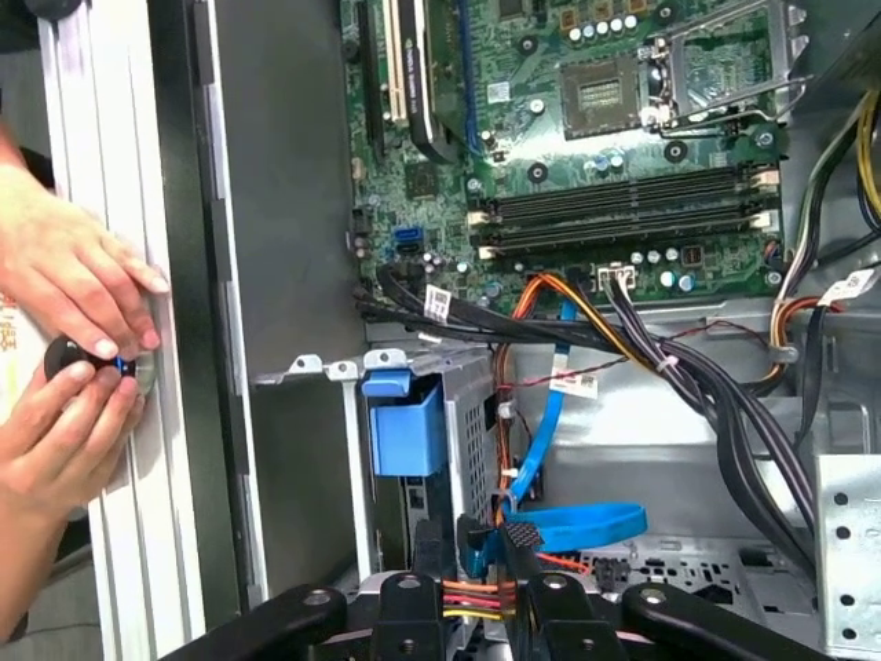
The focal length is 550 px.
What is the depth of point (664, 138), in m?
0.30
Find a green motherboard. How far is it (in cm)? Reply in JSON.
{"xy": [543, 164], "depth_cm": 31.8}
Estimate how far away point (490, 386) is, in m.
0.27
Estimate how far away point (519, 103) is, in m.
0.32
